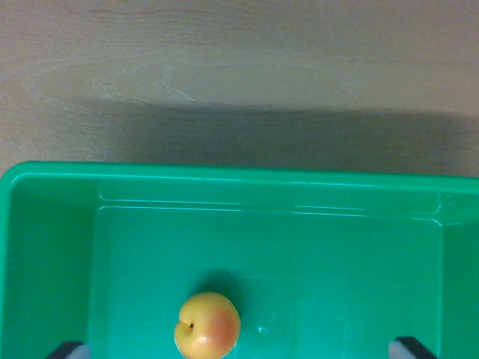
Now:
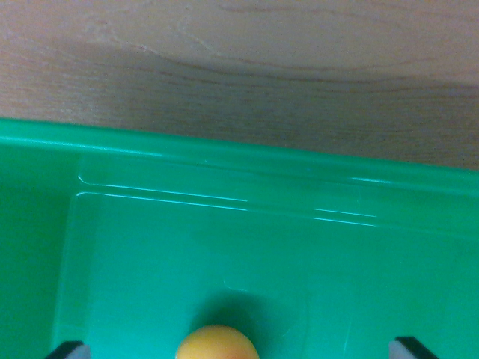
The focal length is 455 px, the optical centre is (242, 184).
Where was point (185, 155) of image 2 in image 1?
[175, 177]
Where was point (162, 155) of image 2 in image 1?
[160, 178]
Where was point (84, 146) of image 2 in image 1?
[112, 176]
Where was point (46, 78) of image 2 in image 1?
[70, 126]
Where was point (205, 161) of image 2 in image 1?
[187, 179]
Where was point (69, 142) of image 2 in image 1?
[103, 174]
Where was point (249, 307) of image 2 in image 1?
[229, 278]
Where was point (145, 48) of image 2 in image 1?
[140, 100]
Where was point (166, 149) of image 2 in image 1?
[162, 174]
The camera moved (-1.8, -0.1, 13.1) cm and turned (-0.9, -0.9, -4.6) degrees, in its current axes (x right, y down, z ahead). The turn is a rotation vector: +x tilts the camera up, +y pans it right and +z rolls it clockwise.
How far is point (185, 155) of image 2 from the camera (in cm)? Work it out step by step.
In image 1: (175, 177)
Lens distortion: small
With the camera's turn undone = (175, 177) rotated by (0.9, 0.9, 4.6) degrees = (183, 165)
Disparity in y = 165 − 155 = 10 px
Pixels from centre = 165 − 184 = -19 px
Depth = (focal length × move down − pixels from centre × move ahead) / disparity = (455 × (-0.1) − (-19) × 13.1) / 10 = (-45.5 − (-248.9)) / 10 = 203.4 / 10 = 20.3 cm
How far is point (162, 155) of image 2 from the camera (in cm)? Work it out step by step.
In image 1: (160, 178)
Lens distortion: small
With the camera's turn undone = (160, 178) rotated by (0.9, 0.9, 4.6) degrees = (168, 165)
Disparity in y = 165 − 155 = 10 px
Pixels from centre = 165 − 184 = -19 px
Depth = (focal length × move down − pixels from centre × move ahead) / disparity = (455 × (-0.1) − (-19) × 13.1) / 10 = (-45.5 − (-248.9)) / 10 = 203.4 / 10 = 20.3 cm
